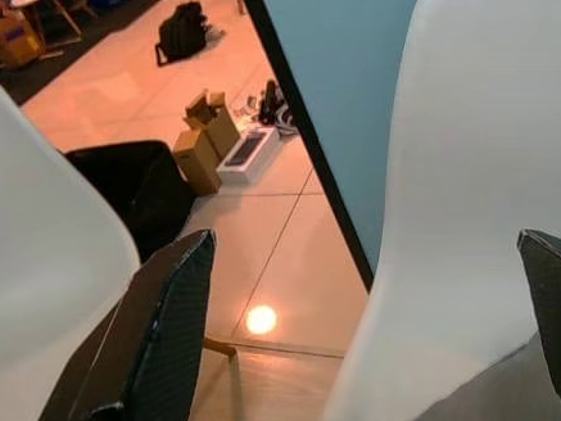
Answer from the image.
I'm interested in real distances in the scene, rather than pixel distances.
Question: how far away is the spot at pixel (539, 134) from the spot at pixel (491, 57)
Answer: Approx. 78 millimeters

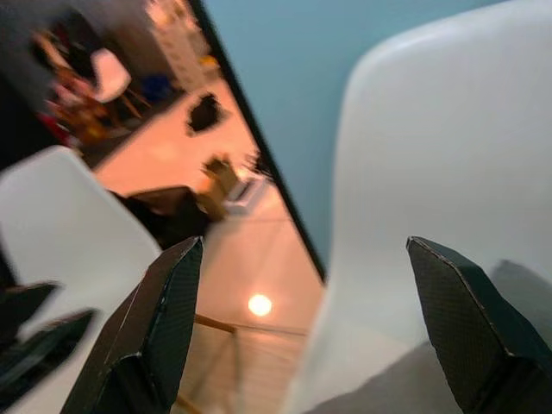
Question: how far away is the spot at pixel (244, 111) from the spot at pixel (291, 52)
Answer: Approx. 128 millimeters

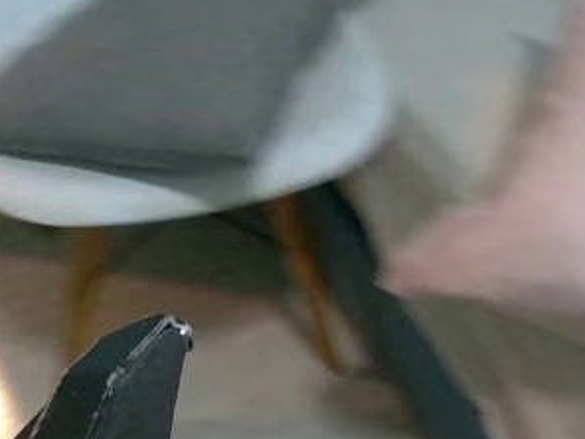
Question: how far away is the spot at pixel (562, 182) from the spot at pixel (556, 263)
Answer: Approx. 62 millimeters

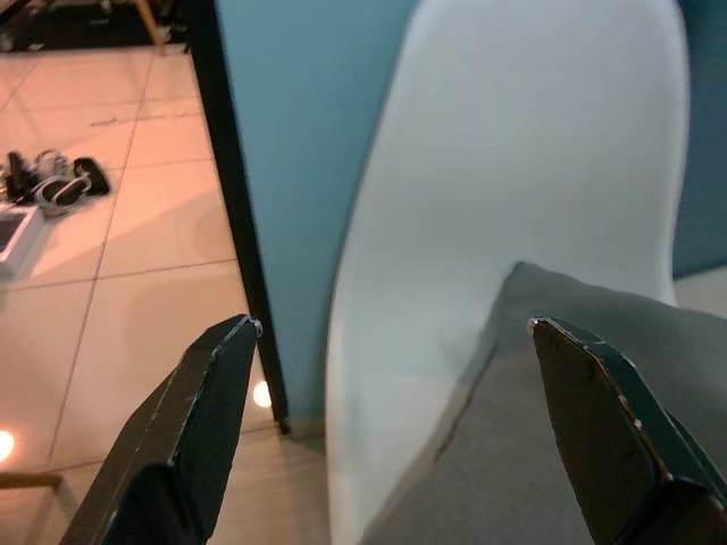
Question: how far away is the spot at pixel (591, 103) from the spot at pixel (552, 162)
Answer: Approx. 62 millimeters

